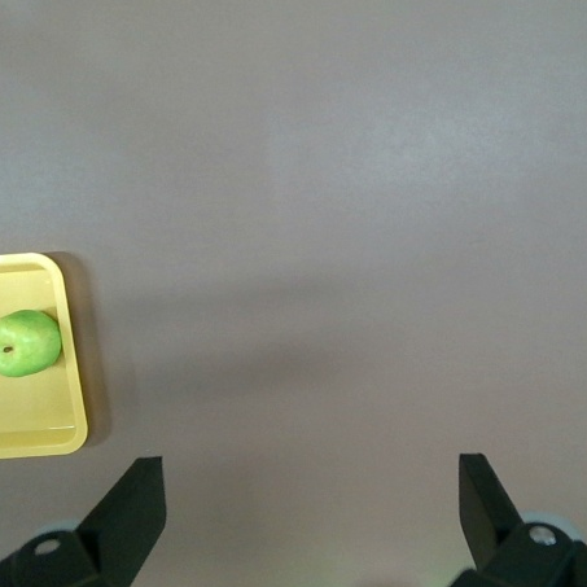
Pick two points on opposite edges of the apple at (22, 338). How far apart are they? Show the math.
Actual size ≈ 7.6 cm
Edge pixels: (19, 311), (27, 374)
Size in the image = √((27 - 19)² + (374 - 311)²) = 64 px
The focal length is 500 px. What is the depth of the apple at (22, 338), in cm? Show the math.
Distance from the camera = focal length · actual size / size in the image = 500 · 7.6 / 64 = 59.4 cm
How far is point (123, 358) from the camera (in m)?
0.658
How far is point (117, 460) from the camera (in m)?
0.681
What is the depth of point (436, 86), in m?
0.597
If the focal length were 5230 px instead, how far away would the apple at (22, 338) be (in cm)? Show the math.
Distance from the camera = focal length · actual size / size in the image = 5230 · 7.6 / 64 = 621.1 cm
